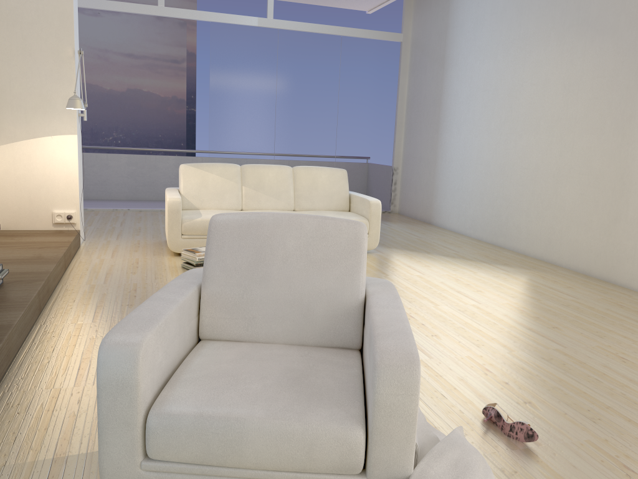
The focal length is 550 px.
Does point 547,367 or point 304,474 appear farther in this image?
point 547,367

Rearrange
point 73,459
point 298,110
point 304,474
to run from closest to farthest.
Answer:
point 304,474
point 73,459
point 298,110

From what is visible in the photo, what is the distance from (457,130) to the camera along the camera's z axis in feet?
24.5

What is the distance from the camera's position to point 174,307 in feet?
6.09

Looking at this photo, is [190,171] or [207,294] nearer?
[207,294]

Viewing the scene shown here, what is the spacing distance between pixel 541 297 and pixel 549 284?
497 mm

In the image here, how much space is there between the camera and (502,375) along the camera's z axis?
285 cm

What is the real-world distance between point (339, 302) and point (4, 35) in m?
4.61

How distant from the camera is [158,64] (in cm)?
1380

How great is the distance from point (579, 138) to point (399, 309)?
14.0ft

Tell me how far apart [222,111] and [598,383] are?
6.62 m

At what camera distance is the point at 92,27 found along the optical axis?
12.2 m

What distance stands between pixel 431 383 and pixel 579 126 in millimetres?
3766

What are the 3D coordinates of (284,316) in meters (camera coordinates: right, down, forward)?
(-0.13, 0.29, 2.07)

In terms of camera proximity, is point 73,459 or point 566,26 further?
point 566,26

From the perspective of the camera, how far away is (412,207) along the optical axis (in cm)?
878

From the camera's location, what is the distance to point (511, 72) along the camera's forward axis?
6.36m

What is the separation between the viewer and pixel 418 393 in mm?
1523

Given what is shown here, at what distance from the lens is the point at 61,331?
10.4 ft

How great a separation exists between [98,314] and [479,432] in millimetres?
2418

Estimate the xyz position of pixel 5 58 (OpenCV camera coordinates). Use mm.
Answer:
(-2843, -1643, 5017)

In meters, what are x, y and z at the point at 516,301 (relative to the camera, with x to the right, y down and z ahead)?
(1.52, 0.48, 4.25)

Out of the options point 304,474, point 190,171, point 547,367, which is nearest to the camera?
point 304,474
